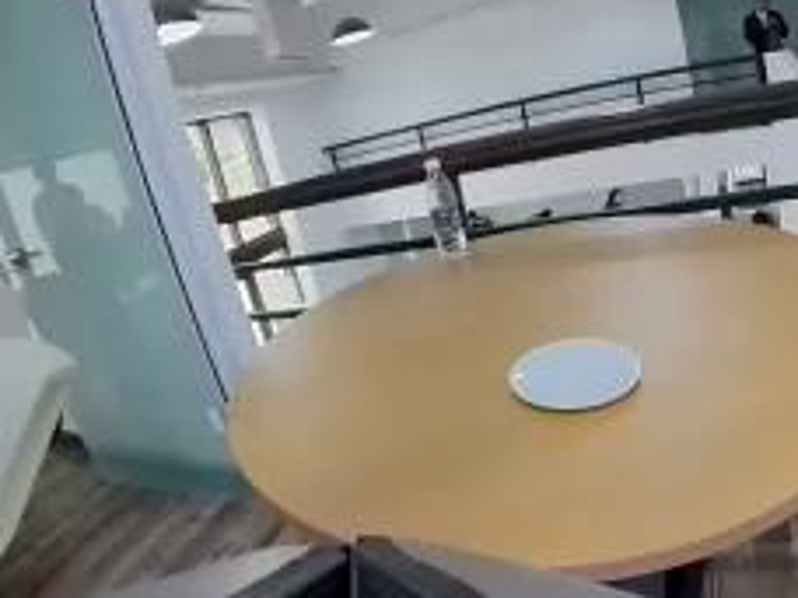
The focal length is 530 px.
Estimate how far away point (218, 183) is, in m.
6.763
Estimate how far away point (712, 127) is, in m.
1.037
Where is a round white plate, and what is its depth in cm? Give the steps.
Location: (568, 375)
Edges: (509, 375), (638, 375)
Span in the image = 638 - 509 = 129 px
Actual span ≈ 15.2 cm
Depth = focal length · actual span / span in the image = 530 · 15.2 / 129 = 62.4 cm
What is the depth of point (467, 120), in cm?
695.3
